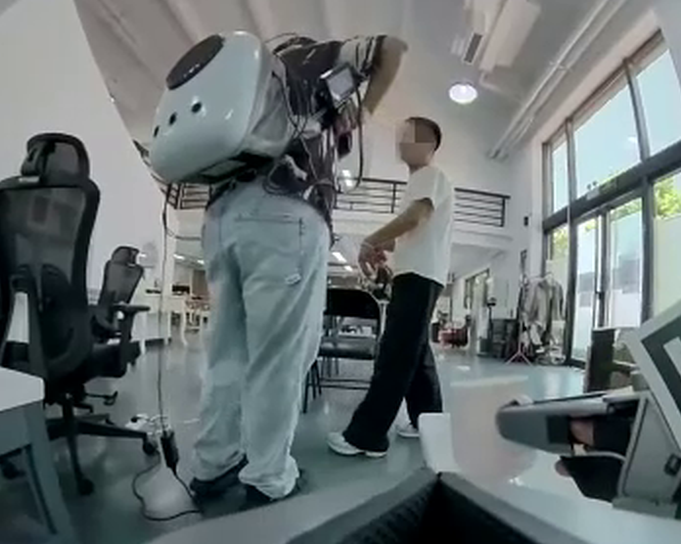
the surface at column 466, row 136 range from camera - 5.928 m
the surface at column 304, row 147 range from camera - 0.770 m
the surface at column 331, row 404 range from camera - 1.917 m
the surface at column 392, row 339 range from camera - 1.205 m
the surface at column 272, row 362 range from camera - 0.793 m
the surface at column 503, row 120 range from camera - 5.521 m
